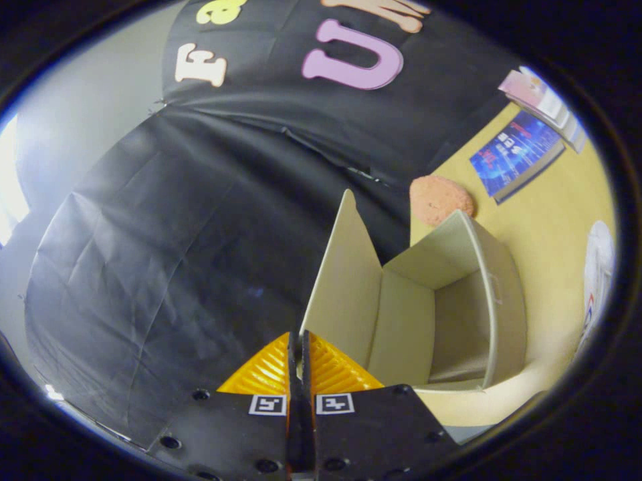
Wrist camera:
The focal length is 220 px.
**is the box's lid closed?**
no, the lid is open.

**Which one's nearer, the storage box at x=469, y=300 or the point at x=198, y=254? Format: JSON**
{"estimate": "storage box at x=469, y=300"}

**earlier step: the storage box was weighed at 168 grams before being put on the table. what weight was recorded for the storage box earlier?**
the storage box was recorded at 168 grams.

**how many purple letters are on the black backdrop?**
there is one purple letter.

**What depth would a depth sensor at the camera report for the point at x=434, y=273, in mm? Format: JSON**
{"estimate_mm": 354}

**What's the range from the camera to the point at x=421, y=178, in mm? Format: JSON**
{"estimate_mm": 498}

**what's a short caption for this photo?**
gripper near an open box

